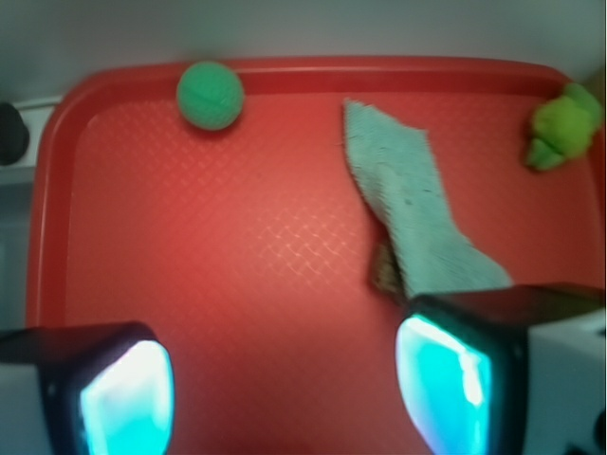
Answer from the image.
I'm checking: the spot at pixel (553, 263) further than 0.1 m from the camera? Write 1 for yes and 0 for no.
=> 1
